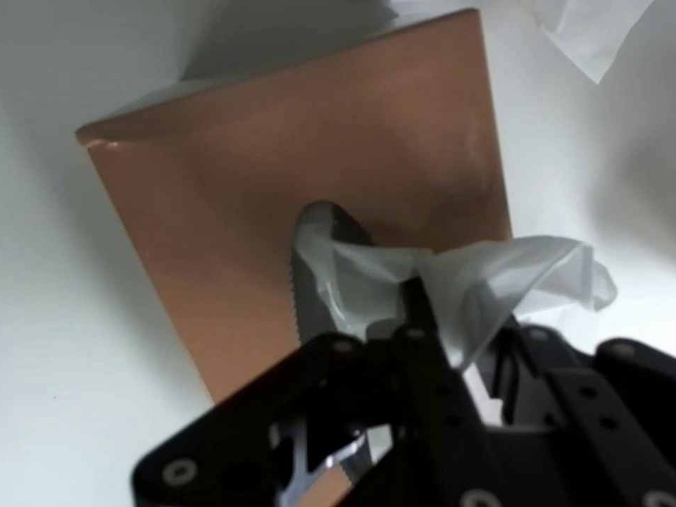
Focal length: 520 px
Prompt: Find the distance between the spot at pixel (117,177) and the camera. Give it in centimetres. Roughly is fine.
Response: 15 cm

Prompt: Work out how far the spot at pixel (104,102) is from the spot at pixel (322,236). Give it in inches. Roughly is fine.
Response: 6 in

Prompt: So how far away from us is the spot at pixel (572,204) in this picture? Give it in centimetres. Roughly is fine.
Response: 29 cm

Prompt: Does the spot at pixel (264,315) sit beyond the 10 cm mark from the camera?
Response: Yes

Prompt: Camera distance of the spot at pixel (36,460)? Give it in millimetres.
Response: 344 mm

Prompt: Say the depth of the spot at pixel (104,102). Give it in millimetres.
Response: 257 mm

